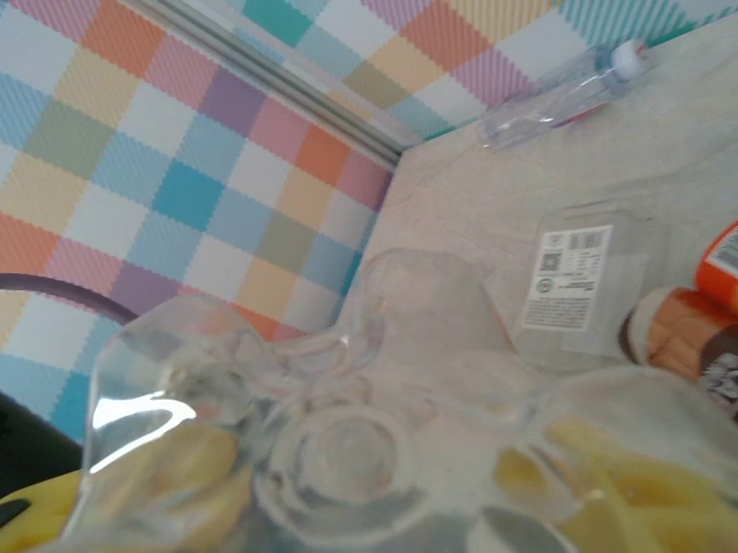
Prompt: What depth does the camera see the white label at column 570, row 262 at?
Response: The white label at column 570, row 262 sits about 13.8 inches away.

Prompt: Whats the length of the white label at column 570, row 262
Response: It comes to about 3.2 inches.

